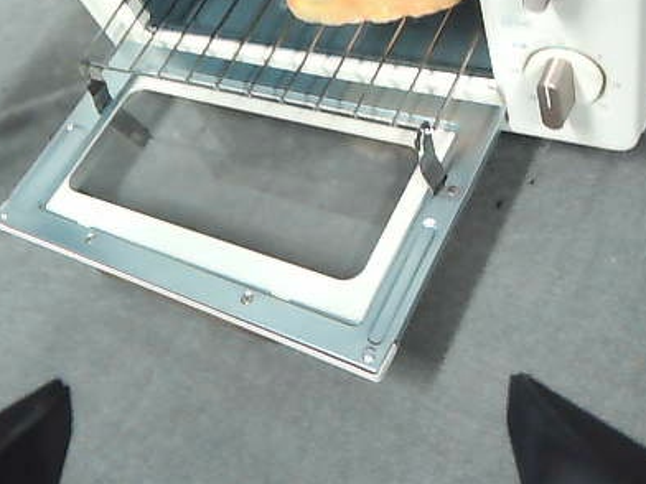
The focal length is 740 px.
(1) Measure the point at (149,412) to the point at (195,246), straight line. Measure in inches. Round it.
Solution: about 4 inches
(2) Measure the point at (180,379) to the point at (254,328), straight line. Measure in inches. Round it.
Solution: about 3 inches
(3) Measure the point at (546,43) to the point at (236,275), straight line. Measure in inches. Round it.
Solution: about 8 inches
(4) Could you estimate how far the point at (180,379) is from the camera, in inches? Round it.
Solution: about 17 inches
(5) Estimate depth: the point at (195,246). Measure in inches. Round it.
Solution: about 17 inches
(6) Out of the point at (546,43) and the point at (236,275), which one is the farther away?
Solution: the point at (236,275)
(7) What's the camera's distance to the point at (460,252), in inches? Round it.
Solution: about 16 inches
(8) 10 inches — is the point at (149,412) closer than that to the camera?
Solution: no
